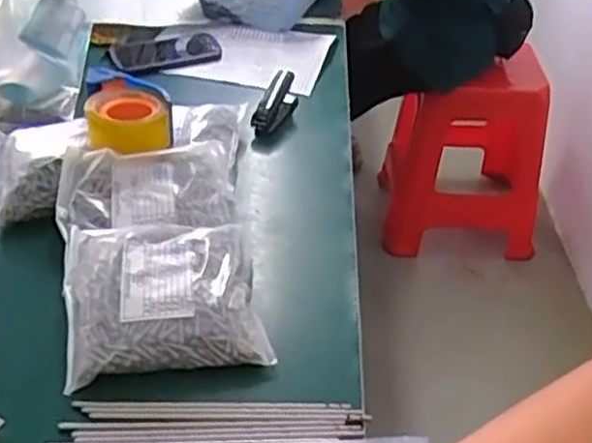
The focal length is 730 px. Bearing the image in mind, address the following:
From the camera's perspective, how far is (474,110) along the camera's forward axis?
5.465ft

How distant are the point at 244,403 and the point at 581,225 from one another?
1.365 meters

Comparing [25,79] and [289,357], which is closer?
[289,357]

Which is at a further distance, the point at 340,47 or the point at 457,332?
the point at 457,332

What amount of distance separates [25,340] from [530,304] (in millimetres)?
1426

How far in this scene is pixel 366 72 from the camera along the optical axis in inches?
67.75

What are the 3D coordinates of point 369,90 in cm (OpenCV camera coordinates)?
(18.2, -32.4, 179.3)

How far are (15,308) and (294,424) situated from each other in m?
0.306

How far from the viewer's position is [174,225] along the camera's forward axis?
2.549 feet

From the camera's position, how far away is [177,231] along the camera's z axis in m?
0.775

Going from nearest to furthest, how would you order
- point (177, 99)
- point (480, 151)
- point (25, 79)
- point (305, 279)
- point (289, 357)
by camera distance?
point (289, 357)
point (305, 279)
point (25, 79)
point (177, 99)
point (480, 151)

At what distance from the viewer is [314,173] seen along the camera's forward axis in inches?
36.39

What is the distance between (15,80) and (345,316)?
570 mm

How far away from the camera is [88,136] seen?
2.795ft

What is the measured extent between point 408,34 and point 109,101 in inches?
34.05

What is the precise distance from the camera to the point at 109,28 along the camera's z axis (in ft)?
3.701

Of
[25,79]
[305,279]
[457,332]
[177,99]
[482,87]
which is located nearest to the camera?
[305,279]

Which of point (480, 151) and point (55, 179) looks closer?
point (55, 179)

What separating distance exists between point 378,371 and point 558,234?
2.034 feet

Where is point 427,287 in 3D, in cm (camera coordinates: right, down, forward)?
(33.1, 16.7, 181.2)

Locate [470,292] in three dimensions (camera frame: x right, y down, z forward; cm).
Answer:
(44.0, 18.0, 181.8)

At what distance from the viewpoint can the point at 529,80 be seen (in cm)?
170.9

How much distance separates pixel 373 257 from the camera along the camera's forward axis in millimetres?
1780
